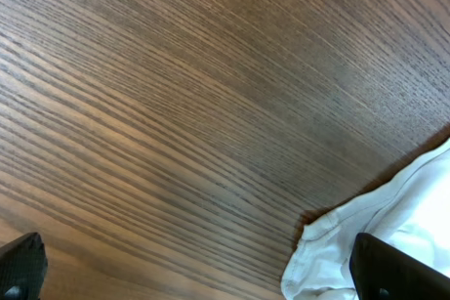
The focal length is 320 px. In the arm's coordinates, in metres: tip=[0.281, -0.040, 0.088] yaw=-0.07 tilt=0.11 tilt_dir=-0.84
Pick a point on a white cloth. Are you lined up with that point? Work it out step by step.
White cloth: at (437, 213)
Where the gripper would land: (186, 106)
Error right in the image: about 0.183 m
Error up in the image: about -0.087 m
Image right, in the arm's axes = (cos(yaw), sin(yaw)) = (cos(-0.07), sin(-0.07)) = (0.998, -0.070)
Image up, in the arm's axes = (-sin(yaw), cos(yaw)) = (0.070, 0.998)
Move = error right * image right + error up * image up = 0.183 * (0.998, -0.070) + (-0.087) * (0.070, 0.998) = (0.177, -0.100) m
Target = tip + move = (0.281, -0.040) + (0.177, -0.100) = (0.458, -0.140) m
Length of the move = sqrt(0.177^2 + (-0.100)^2) = 0.203 m
Lined up (within 0.02 m)? 0.203 >= 0.02, so no
